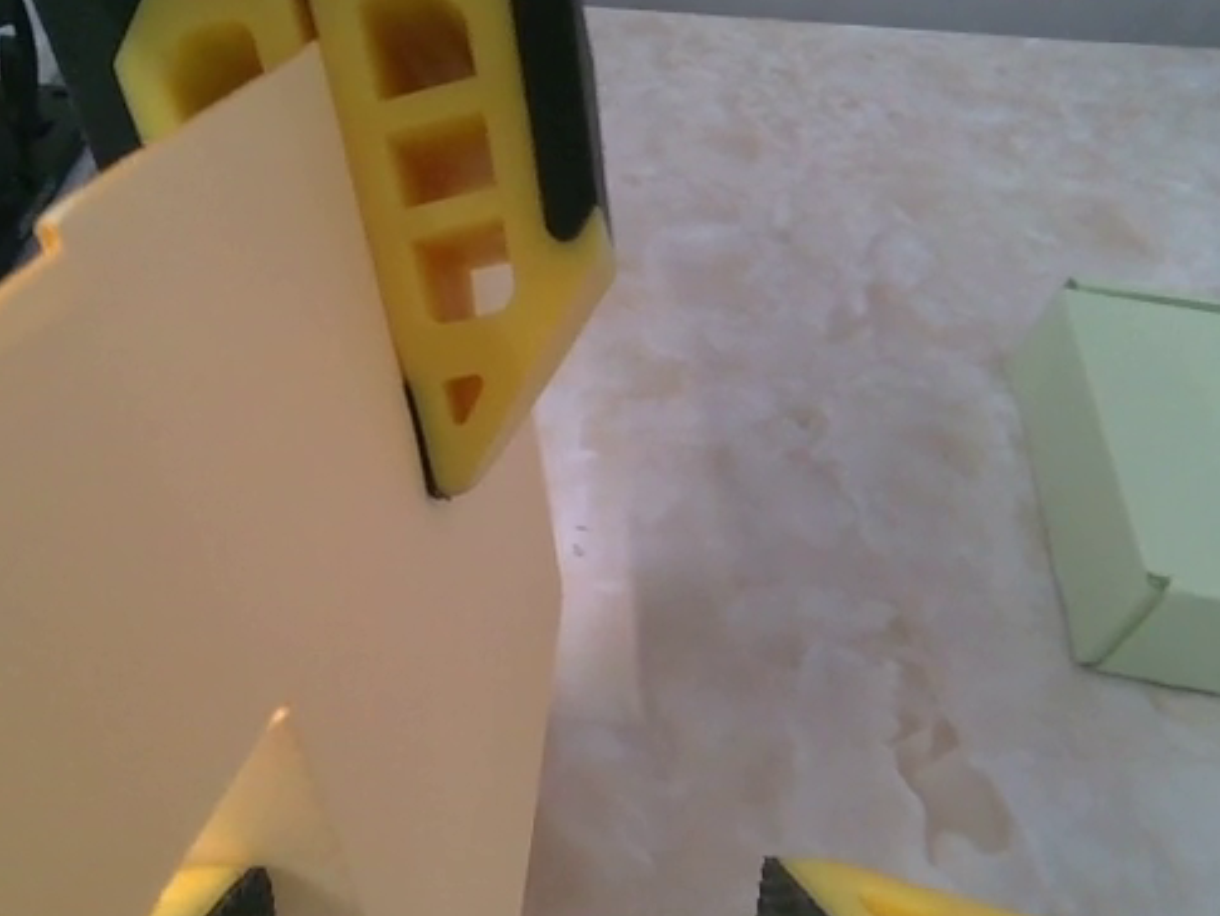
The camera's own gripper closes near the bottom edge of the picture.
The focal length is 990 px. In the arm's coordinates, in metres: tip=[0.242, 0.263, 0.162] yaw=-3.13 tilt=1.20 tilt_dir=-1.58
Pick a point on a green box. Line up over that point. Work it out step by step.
Green box: pixel (1186, 502)
Where the gripper would land: below the picture
Offset right in the picture ≈ 0.208 m
Offset up in the picture ≈ 0.167 m
Picture right, in the arm's axes = (cos(yaw), sin(yaw)) = (cos(-3.13), sin(-3.13)) = (-1.000, -0.012)
Picture up, in the arm's axes = (-sin(yaw), cos(yaw)) = (0.012, -1.000)
Move = offset right × picture right + offset up × picture up = 0.208 × (-1.000, -0.012) + 0.167 × (0.012, -1.000) = (-0.206, -0.169) m
Target = tip + move = (0.242, 0.263) + (-0.206, -0.169) = (0.036, 0.094) m
Distance to move = √((-0.206)² + (-0.169)²) = 0.266 m
Lined up already (within 0.02 m)? 0.266 ≥ 0.02, so no
